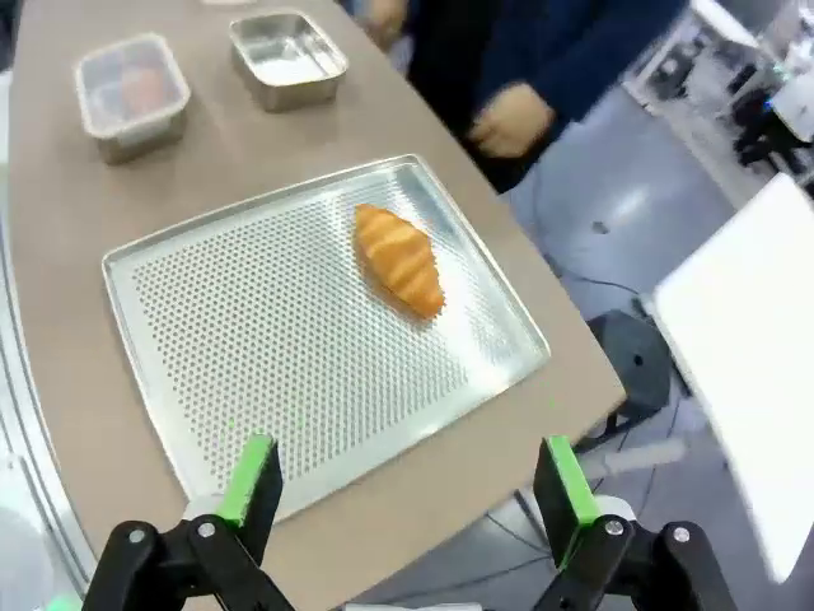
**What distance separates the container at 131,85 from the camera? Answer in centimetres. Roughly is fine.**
48 centimetres

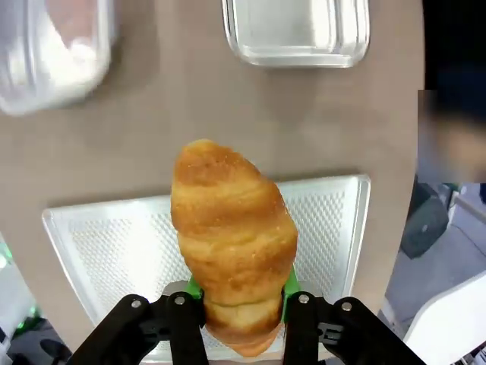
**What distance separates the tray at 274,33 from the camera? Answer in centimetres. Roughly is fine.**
24 centimetres

